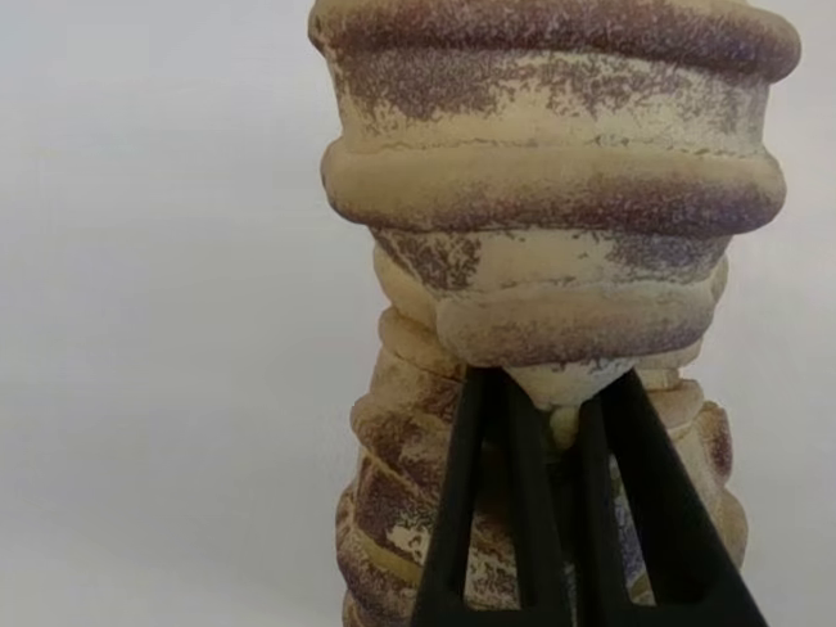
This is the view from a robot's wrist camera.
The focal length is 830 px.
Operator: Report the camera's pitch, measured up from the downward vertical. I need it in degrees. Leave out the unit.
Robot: 11
